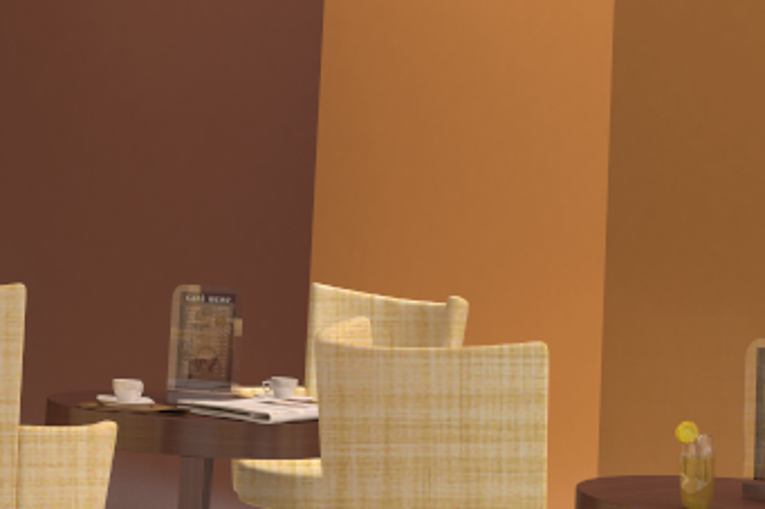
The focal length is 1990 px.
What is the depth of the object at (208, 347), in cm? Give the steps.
Opposite edges: (198, 285), (190, 392)
Real size ≈ 30.8 cm
Size in pixels = √((198 − 190)² + (392 − 285)²) = 107 px
Depth = focal length × real size ÷ size in pixels = 1990 × 30.8 ÷ 107 = 572.8 cm
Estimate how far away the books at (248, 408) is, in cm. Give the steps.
Opposite edges: (178, 406), (318, 406)
Real size ≈ 38.0 cm
Size in pixels = 318 − 178 = 140 px
Depth = focal length × real size ÷ size in pixels = 1990 × 38.0 ÷ 140 = 540.1 cm
